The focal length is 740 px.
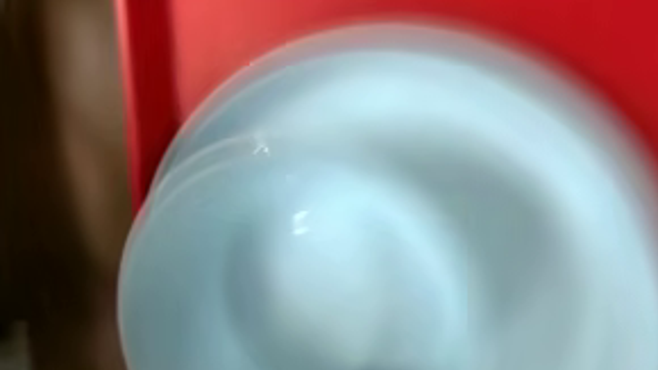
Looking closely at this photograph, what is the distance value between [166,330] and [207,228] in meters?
0.042

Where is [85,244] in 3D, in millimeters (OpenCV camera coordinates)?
(-104, 25, 311)

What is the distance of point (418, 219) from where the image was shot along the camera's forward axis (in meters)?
0.259

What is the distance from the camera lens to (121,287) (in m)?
0.265

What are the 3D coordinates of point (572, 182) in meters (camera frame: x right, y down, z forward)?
(0.078, -0.001, 0.238)

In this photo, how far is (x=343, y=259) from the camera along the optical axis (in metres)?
0.270

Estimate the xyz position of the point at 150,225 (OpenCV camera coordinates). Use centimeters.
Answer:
(-6.5, 1.5, 26.7)

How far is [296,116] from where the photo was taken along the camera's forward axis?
263 millimetres

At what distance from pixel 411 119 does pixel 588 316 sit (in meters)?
0.088

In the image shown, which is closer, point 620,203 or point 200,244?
point 620,203

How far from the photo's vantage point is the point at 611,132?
0.235m

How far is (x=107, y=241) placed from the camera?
307 mm

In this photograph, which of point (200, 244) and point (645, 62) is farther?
point (200, 244)

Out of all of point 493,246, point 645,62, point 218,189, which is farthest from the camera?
point 218,189

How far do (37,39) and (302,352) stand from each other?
0.169 meters

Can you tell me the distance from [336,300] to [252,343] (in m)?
0.040

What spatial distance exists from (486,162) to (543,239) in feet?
0.104

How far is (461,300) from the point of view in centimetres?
25.8

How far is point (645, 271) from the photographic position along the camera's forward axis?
0.231m

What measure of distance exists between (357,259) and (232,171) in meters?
0.056

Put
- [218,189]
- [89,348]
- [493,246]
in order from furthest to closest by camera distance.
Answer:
1. [89,348]
2. [218,189]
3. [493,246]

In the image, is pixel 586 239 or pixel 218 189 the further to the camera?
pixel 218 189

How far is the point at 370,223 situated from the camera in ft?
0.868
